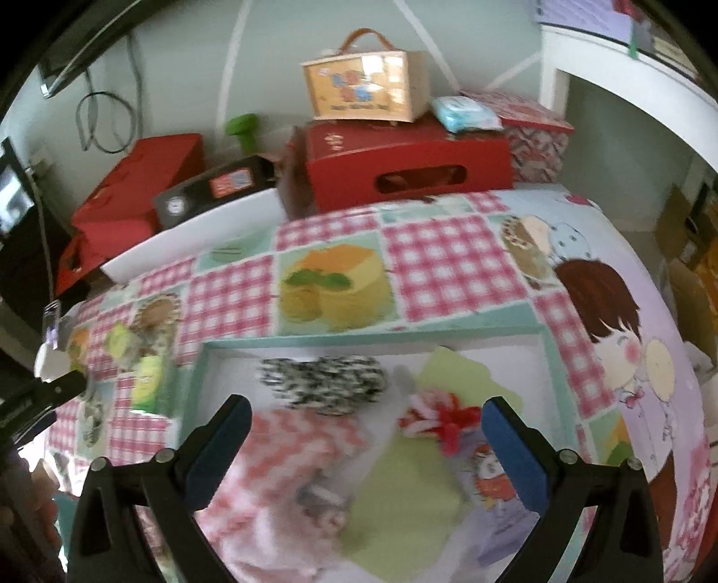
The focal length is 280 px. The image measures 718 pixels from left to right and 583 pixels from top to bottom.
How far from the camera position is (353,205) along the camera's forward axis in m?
0.385

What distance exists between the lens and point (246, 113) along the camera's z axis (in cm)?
44.7

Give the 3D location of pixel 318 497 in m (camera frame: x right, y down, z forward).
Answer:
(-0.029, 0.116, 0.147)

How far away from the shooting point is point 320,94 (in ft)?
1.245

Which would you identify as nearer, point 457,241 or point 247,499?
point 247,499

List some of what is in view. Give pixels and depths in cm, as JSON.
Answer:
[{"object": "wooden handled box", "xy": [364, 85], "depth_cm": 33.8}, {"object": "red-and-white scrunchie", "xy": [442, 419], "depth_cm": 15.9}, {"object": "red carton", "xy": [404, 166], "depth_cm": 36.0}, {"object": "pink checked cloth", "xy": [278, 467], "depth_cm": 13.6}, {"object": "green cloth", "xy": [404, 507], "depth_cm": 14.9}, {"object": "teal-rimmed box", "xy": [557, 359], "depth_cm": 16.5}]

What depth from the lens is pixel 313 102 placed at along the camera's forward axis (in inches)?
15.64

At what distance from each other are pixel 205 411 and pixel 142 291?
25.5cm

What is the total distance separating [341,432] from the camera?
173mm

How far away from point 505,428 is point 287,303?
0.733ft

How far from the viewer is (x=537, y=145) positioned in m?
0.379

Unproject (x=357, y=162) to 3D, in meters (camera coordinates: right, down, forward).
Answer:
(-0.009, -0.219, 0.351)

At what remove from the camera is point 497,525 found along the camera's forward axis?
11.5cm

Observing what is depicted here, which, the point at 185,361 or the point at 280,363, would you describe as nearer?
the point at 280,363

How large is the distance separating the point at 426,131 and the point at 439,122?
57 millimetres

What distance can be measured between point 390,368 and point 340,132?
0.411 m

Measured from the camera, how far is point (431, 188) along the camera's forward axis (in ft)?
1.257

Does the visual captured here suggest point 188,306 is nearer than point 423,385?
No
